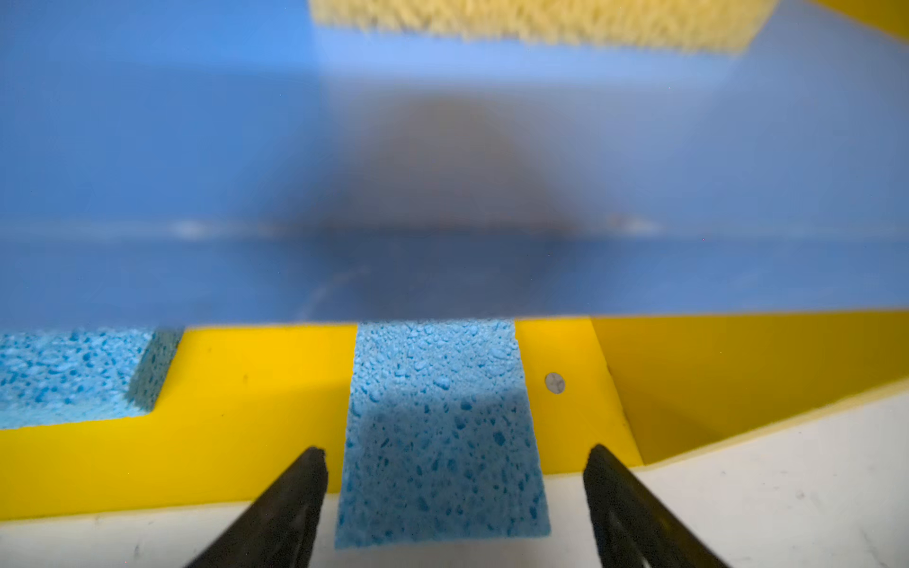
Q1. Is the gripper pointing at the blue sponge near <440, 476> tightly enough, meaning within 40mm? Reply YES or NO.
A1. YES

